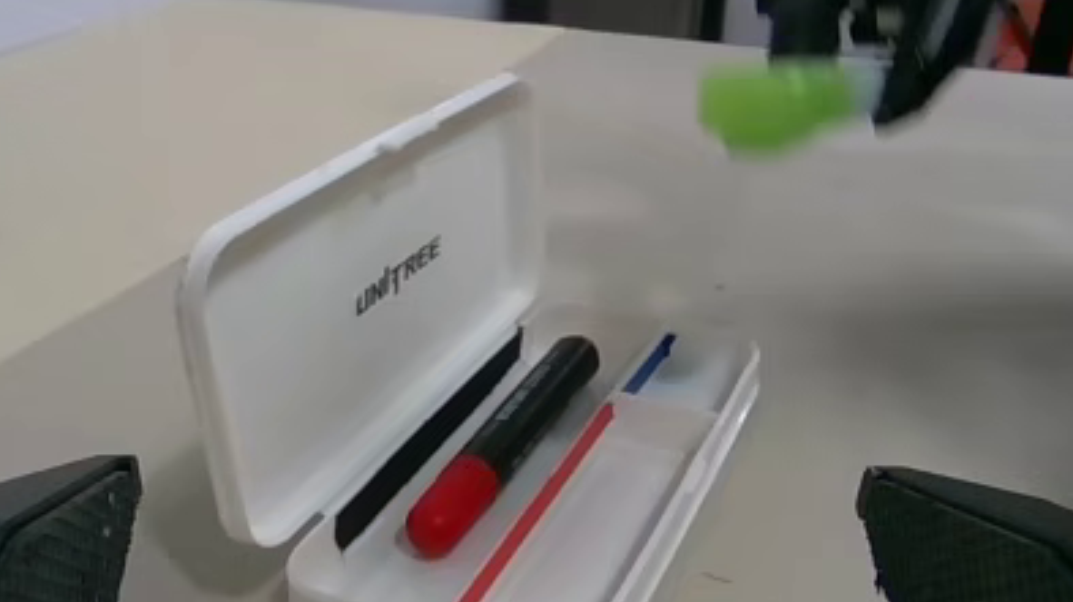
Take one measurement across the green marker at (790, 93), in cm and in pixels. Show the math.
Physical size ≈ 2.7 cm
Edge pixels: (787, 65), (796, 143)
Apparent size = √((796 − 787)² + (143 − 65)²) = 79 px
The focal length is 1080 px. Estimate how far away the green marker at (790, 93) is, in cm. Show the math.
Depth = focal length × physical size ÷ apparent size = 1080 × 2.7 ÷ 79 = 36.9 cm
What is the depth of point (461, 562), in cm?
30.8
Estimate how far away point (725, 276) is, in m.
0.47
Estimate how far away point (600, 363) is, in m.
0.41
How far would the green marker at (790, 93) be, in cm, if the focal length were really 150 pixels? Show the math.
Depth = focal length × physical size ÷ apparent size = 150 × 2.7 ÷ 79 = 5.1 cm
